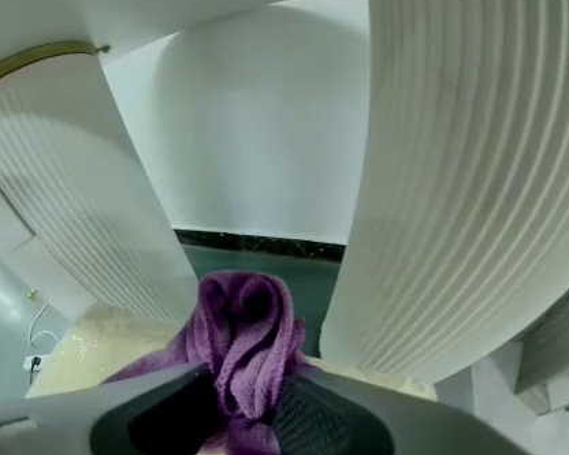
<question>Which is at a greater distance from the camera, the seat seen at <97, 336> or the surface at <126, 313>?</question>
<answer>the surface at <126, 313></answer>
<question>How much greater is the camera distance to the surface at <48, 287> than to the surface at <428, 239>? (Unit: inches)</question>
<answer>2.6 inches</answer>
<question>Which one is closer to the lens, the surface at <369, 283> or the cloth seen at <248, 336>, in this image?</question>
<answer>the cloth seen at <248, 336></answer>
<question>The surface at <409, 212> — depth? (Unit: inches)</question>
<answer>6.6 inches</answer>
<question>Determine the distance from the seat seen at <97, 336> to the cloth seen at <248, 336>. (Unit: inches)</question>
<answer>5.9 inches</answer>
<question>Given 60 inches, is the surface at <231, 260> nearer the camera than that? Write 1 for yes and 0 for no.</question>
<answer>1</answer>
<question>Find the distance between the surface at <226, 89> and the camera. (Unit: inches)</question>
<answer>18.5 inches</answer>
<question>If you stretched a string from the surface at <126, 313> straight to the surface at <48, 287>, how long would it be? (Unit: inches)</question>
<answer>11.8 inches</answer>
